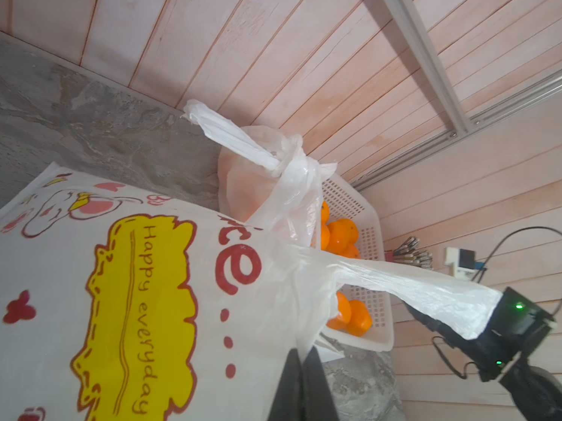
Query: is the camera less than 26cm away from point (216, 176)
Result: No
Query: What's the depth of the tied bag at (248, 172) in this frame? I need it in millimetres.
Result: Maybe 402mm.
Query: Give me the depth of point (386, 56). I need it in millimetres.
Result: It's 476mm away.
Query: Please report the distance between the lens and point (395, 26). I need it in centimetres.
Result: It's about 42.7cm away.
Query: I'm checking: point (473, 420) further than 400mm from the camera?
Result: Yes
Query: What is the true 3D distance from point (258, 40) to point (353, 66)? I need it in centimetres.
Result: It comes to 18.6cm.
